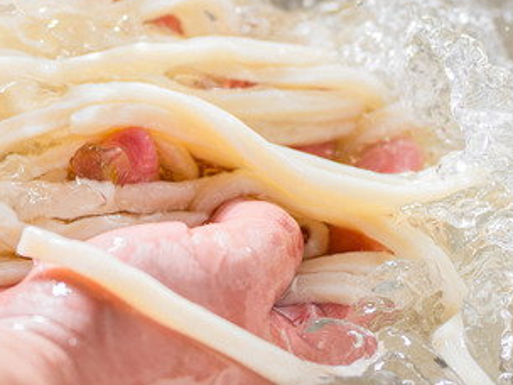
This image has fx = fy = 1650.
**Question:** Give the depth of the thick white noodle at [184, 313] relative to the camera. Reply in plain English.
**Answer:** Close to 45.2 centimetres.

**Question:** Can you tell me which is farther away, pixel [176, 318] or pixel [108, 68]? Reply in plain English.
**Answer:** My answer is pixel [108, 68].

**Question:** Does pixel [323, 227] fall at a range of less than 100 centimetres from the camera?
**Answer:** Yes.

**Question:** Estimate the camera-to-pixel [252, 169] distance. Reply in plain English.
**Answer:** Looks like 51.9 centimetres.

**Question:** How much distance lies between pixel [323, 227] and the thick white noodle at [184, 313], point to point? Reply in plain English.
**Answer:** Straight line: 9.7 centimetres.

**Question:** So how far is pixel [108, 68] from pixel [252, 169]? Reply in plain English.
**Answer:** Estimated: 5.7 centimetres.

